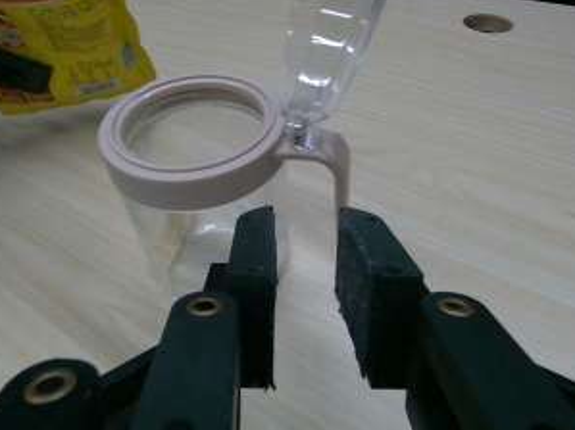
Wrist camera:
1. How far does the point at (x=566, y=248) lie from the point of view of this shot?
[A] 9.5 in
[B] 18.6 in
[A] 9.5 in
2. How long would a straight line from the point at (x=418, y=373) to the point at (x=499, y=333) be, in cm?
1.7 cm.
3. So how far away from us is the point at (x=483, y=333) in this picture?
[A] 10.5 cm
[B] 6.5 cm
[B] 6.5 cm
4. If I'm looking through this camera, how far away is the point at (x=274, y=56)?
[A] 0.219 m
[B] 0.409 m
[B] 0.409 m
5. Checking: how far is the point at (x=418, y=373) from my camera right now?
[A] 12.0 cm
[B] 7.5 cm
[B] 7.5 cm
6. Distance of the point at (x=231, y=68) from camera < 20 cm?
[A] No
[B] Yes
[A] No
